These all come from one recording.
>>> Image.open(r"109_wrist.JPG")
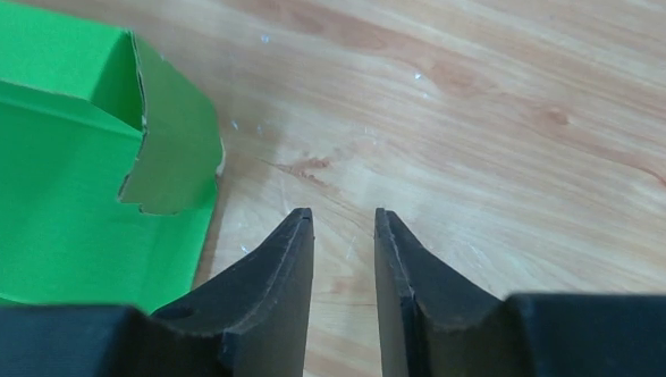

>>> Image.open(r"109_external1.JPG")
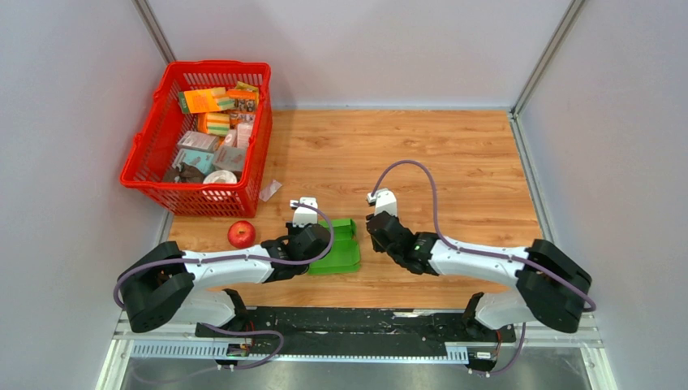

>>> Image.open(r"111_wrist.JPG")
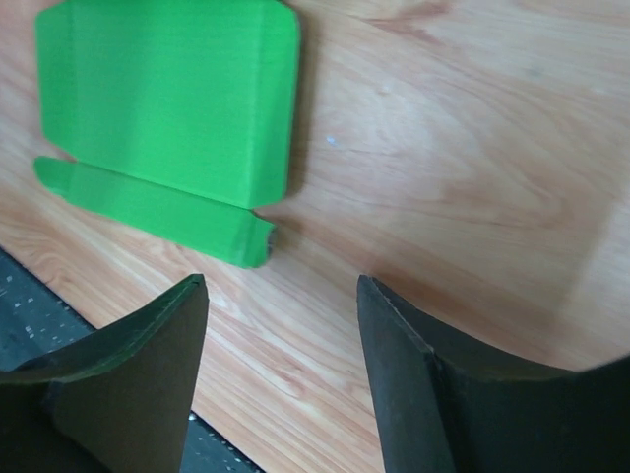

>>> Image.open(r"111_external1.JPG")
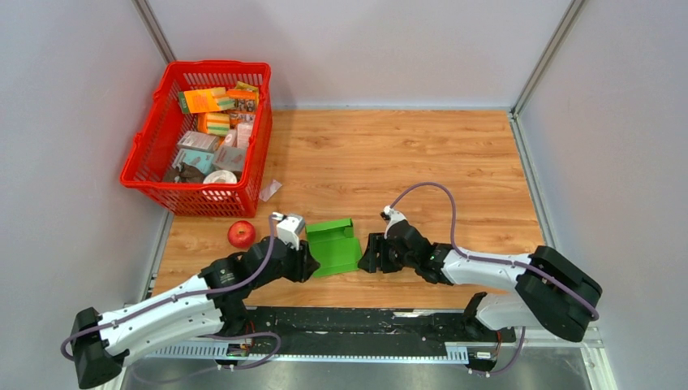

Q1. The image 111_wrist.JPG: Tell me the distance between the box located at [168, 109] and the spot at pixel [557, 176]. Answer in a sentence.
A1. The distance of the box located at [168, 109] from the spot at pixel [557, 176] is about 147 mm.

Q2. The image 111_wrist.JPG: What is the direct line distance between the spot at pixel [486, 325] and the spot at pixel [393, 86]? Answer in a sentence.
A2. The straight-line distance between the spot at pixel [486, 325] and the spot at pixel [393, 86] is 80 mm.

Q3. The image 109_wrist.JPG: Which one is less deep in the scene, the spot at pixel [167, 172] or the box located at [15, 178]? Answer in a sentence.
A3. Comparing how far the spot at pixel [167, 172] and the box located at [15, 178] are from the camera, the nearer is the spot at pixel [167, 172].

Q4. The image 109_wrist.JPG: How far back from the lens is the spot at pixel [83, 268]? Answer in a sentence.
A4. Along the camera's viewing axis, the spot at pixel [83, 268] is 215 mm out.

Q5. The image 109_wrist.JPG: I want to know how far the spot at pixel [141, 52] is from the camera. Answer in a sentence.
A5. The distance between the lens and the spot at pixel [141, 52] is 141 mm.

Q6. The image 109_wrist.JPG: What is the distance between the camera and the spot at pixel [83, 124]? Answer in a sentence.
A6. The distance from the camera to the spot at pixel [83, 124] comes out to 214 mm.

